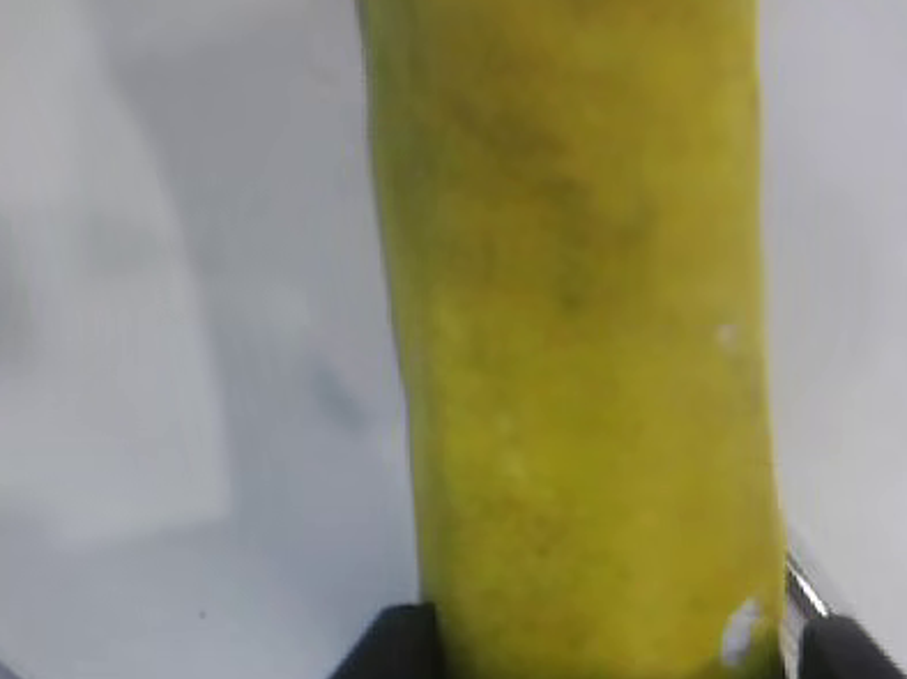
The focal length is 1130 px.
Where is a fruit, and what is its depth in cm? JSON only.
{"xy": [578, 344], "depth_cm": 9.7}
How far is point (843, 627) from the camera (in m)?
0.114
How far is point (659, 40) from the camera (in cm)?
9.6
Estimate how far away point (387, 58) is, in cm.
10.0
